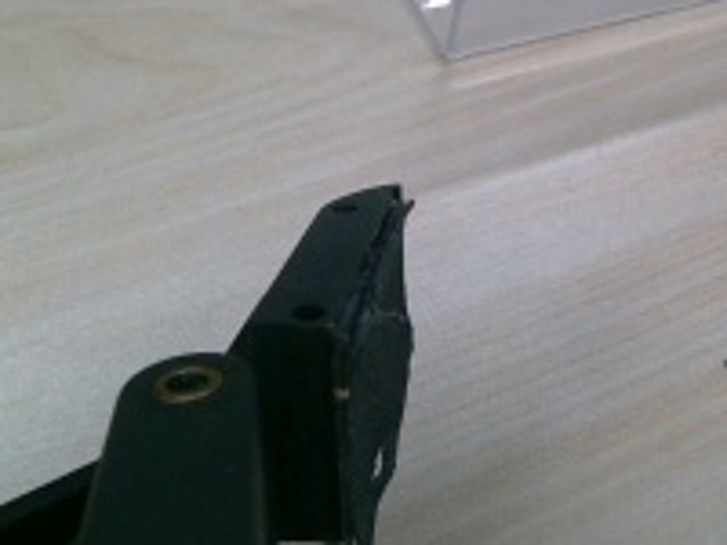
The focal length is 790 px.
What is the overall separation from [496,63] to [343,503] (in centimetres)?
13.4

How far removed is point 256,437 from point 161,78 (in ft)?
0.425

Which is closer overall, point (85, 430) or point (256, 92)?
point (85, 430)

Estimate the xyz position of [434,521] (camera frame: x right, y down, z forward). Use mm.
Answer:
(12, 42, 136)

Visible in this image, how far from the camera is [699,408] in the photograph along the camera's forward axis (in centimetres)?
14.6

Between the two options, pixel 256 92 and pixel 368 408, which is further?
pixel 256 92

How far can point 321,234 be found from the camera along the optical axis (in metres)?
0.092

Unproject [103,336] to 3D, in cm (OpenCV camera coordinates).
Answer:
(-4.4, 1.1, 14.9)

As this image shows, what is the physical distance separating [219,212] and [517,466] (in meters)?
0.075

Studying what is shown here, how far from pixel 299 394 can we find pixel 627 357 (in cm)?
9.5

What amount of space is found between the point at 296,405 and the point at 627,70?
146 mm

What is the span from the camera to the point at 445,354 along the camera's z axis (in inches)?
5.91

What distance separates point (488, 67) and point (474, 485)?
0.098 meters

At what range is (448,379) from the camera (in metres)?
0.148

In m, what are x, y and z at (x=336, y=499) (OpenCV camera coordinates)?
(-0.002, 0.021, 0.078)

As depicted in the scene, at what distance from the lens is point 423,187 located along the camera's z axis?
168mm

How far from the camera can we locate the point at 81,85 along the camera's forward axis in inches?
6.90

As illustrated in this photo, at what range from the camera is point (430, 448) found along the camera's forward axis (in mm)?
142

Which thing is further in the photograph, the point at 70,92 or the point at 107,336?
the point at 70,92

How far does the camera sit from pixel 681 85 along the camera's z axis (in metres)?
0.187

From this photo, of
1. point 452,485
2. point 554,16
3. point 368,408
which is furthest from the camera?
point 554,16

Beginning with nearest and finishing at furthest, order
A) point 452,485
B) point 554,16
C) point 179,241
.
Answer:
1. point 452,485
2. point 179,241
3. point 554,16

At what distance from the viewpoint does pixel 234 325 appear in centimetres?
15.1
